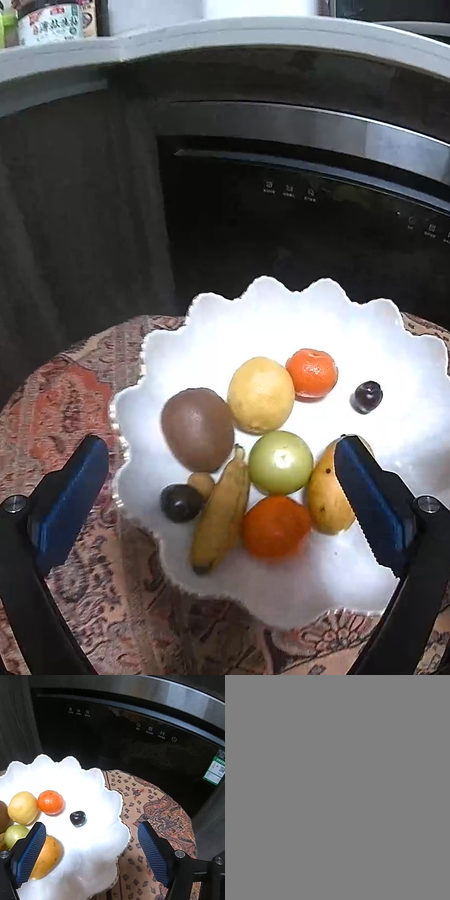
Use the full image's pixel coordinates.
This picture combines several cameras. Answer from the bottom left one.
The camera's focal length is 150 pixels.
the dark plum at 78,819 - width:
27 mm.
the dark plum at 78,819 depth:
246 mm.
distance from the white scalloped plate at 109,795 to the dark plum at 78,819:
64 mm.
